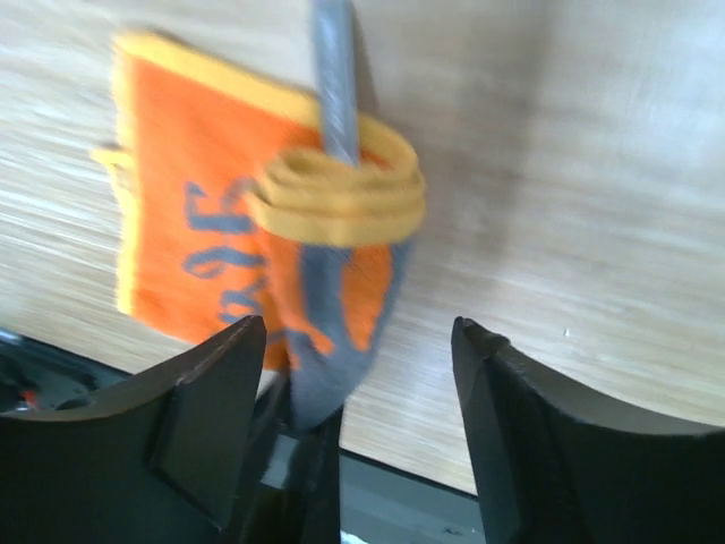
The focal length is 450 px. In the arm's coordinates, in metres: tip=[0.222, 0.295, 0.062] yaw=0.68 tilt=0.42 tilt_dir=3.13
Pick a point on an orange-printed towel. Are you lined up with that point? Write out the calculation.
Orange-printed towel: at (331, 243)
Spot straight below the gripper: (368, 301)
Error right in the image ≈ -0.012 m
Error up in the image ≈ 0.024 m
Image right, in the arm's axes = (cos(yaw), sin(yaw)) = (cos(0.68), sin(0.68)) = (0.778, 0.629)
Image up, in the arm's axes = (-sin(yaw), cos(yaw)) = (-0.629, 0.778)
Move = error right × image right + error up × image up = -0.012 × (0.778, 0.629) + 0.024 × (-0.629, 0.778) = (-0.024, 0.011) m
Goal = tip + move = (0.222, 0.295) + (-0.024, 0.011) = (0.198, 0.306) m
Length of the move = √((-0.024)² + 0.011²) = 0.026 m
Lined up (within 0.02 m)? 0.026 ≥ 0.02, so no
